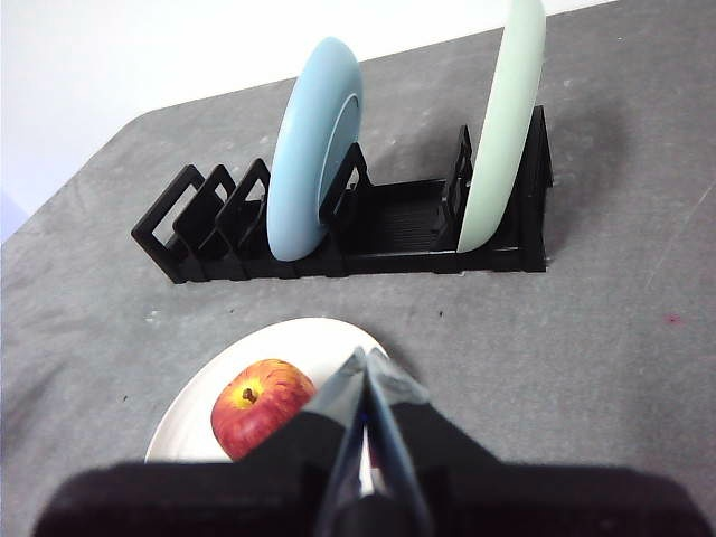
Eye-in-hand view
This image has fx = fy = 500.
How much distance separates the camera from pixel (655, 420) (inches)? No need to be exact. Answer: Around 12 inches
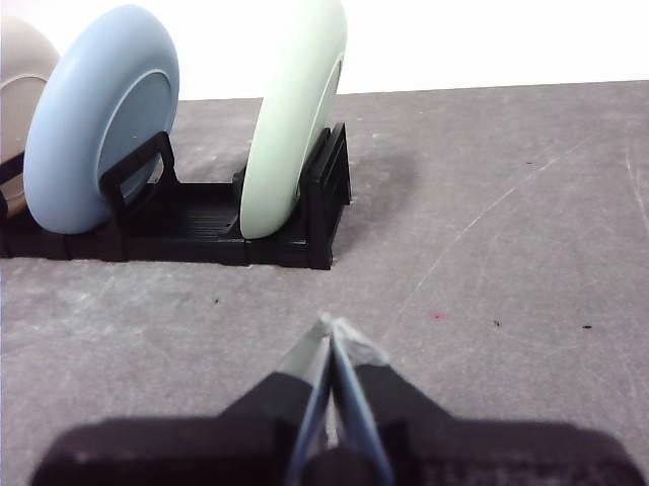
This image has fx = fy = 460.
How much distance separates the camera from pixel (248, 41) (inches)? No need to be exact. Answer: Around 29 inches
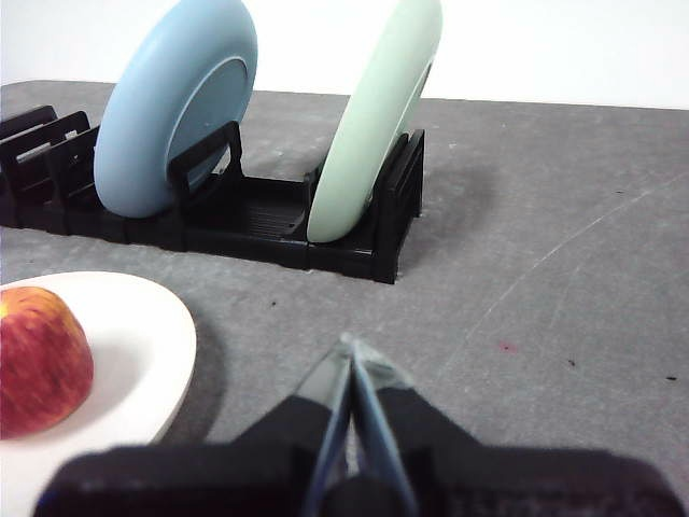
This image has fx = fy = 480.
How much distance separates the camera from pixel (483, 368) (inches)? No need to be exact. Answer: Around 11 inches
